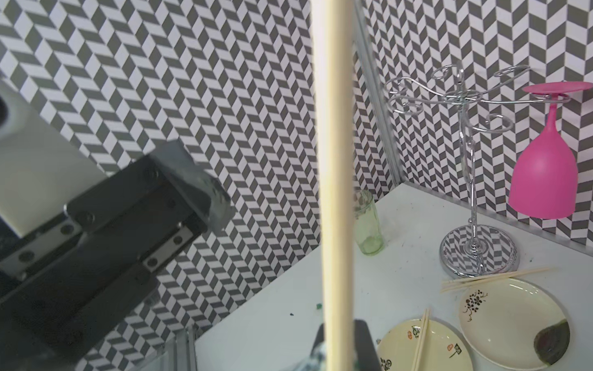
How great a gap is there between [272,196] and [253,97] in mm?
239

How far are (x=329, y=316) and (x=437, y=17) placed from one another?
1.974ft

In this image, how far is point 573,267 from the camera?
43.9 cm

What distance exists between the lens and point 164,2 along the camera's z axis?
21.46 inches

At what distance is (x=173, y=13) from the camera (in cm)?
55.5

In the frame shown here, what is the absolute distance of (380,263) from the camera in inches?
24.96

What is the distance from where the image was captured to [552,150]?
0.342 m

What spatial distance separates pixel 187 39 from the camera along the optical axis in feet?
1.881

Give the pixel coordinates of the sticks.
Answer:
[332,136]

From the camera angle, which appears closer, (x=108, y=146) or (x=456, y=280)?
(x=456, y=280)

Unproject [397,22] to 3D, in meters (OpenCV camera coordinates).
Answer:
(0.228, -0.339, 0.582)

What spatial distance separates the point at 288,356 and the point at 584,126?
618 millimetres

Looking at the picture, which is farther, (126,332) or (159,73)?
(126,332)

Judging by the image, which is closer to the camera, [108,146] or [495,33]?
[495,33]

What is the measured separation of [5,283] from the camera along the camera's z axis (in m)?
0.151

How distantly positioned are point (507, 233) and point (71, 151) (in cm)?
69.6

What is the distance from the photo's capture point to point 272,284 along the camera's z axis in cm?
73.1

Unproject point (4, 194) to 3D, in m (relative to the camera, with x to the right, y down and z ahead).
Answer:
(-0.142, 0.004, 0.154)
